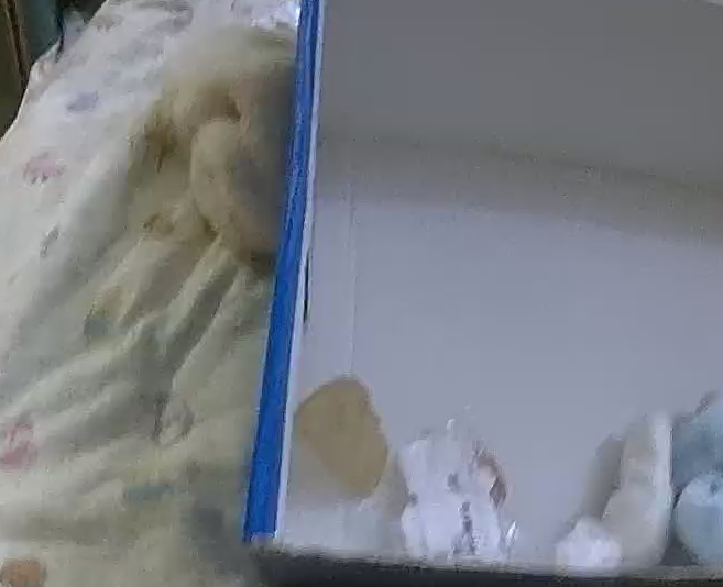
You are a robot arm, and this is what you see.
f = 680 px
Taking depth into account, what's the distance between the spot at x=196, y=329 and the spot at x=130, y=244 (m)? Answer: 0.068
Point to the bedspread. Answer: x=94, y=389
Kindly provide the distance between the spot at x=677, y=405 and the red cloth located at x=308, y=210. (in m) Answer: no red cloth in this image
